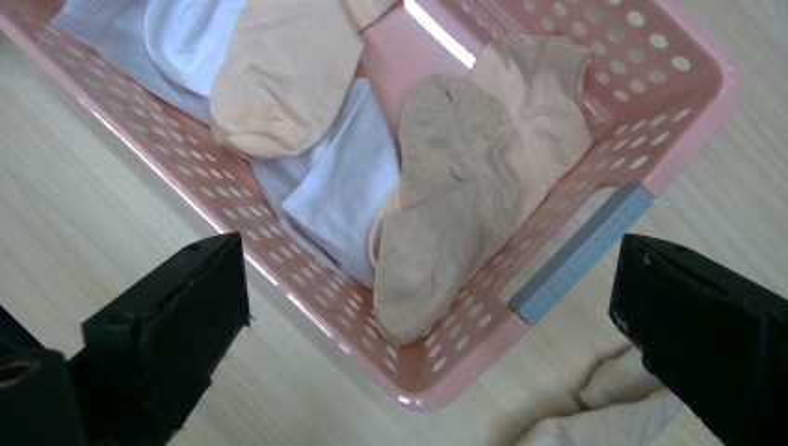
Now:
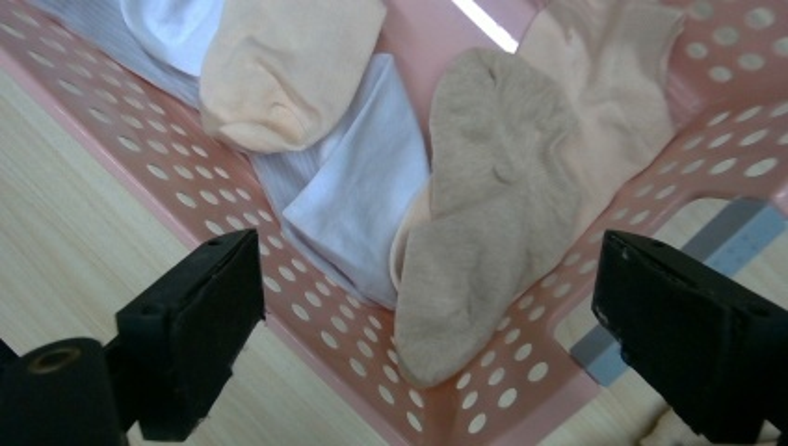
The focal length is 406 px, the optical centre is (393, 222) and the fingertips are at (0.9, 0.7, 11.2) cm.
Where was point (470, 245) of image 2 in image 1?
[432, 229]
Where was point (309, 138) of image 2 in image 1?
[302, 145]
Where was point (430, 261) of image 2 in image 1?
[401, 243]
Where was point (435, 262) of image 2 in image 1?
[405, 244]
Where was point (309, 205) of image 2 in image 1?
[303, 198]
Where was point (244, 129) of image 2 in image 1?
[248, 138]
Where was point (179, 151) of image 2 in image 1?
[195, 156]
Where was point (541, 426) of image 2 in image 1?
[485, 358]
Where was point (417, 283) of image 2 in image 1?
[391, 261]
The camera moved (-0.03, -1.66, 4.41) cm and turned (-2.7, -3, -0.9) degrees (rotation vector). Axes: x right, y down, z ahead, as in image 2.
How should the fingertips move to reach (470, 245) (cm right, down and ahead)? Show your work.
Match in image 1: (432, 229)
Lens distortion: small
With the camera's turn undone = (432, 229) rotated by (2.7, 3, 0.9) degrees = (454, 211)
Parallax in y = 211 - 245 = -34 px
Pixels from centre = 211 - 222 = -11 px
Depth = (focal length · move down - pixels from centre · move ahead) / parallax = (406 · (-1.66) - (-11) · 4.41) / (-34) = (-673.96 - (-48.51)) / (-34) = -625.45 / (-34) = 18.4 cm
Right of the camera = (x - centre x) · depth / focal length = (470 - 393) · 18.4 / 406 = 3.5 cm
Down from the camera = (y - centre y) · depth / focal length = (245 - 222) · 18.4 / 406 = 1.0 cm
From the fingertips = (right, down, depth) - fingertips = (3.5, 1.0, 18.4) - (0.9, 0.7, 11.2) = (2.6, 0.3, 7.2) cm
Between the fingers? no
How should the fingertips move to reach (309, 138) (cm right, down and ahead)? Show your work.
Match in image 1: (302, 145)
Lens distortion: small
With the camera's turn undone = (302, 145) rotated by (2.7, 3, 0.9) degrees = (325, 125)
Parallax in x = 325 - 309 = 16 px
Pixels from centre = 325 - 393 = -68 px
Depth = (focal length · move right - pixels from centre · move ahead) / parallax = (406 · (-0.03) - (-68) · 4.41) / 16 = (-12.18 - (-299.88)) / 16 = 287.7 / 16 = 18.0 cm
Right of the camera = (x - centre x) · depth / focal length = (309 - 393) · 18.0 / 406 = -3.7 cm
Down from the camera = (y - centre y) · depth / focal length = (138 - 222) · 18.0 / 406 = -3.7 cm
From the fingertips = (right, down, depth) - fingertips = (-3.7, -3.7, 18.0) - (0.9, 0.7, 11.2) = (-4.6, -4.4, 6.8) cm
Between the fingers? no
